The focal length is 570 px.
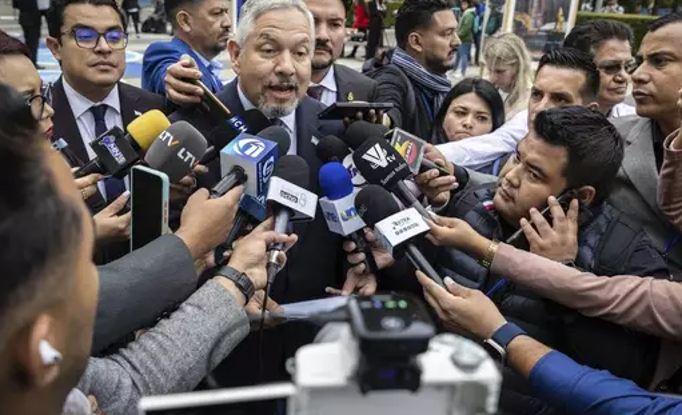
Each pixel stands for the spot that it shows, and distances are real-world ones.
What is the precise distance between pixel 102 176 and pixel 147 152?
204mm

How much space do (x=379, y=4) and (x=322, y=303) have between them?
12.5 metres

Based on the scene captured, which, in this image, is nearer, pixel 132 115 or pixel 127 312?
pixel 127 312

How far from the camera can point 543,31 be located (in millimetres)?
8260

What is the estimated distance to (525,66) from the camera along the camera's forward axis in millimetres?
3844

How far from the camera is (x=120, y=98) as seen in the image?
2.71 m

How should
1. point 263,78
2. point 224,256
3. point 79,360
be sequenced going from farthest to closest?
point 263,78
point 224,256
point 79,360

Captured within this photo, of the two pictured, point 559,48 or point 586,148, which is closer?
point 586,148

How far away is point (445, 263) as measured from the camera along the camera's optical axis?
2.01m

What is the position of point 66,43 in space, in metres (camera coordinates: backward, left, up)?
(-2.66, 1.28, 0.76)

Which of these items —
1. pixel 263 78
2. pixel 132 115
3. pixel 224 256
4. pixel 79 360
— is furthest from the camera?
pixel 132 115

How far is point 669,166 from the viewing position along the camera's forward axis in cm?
190

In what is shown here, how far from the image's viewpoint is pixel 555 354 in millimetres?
1357

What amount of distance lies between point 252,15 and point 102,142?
752mm

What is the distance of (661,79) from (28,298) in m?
2.31

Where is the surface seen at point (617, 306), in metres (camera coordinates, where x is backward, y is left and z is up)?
(-1.47, -0.73, -0.26)

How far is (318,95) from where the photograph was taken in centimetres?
330

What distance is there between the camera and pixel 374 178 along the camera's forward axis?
1.73 metres

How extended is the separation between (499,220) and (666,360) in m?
0.65

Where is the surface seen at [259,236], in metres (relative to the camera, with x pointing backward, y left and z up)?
(-1.43, 0.20, -0.07)

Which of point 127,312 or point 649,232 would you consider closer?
point 127,312

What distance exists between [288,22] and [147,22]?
50.5ft

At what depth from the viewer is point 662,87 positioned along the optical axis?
217 cm
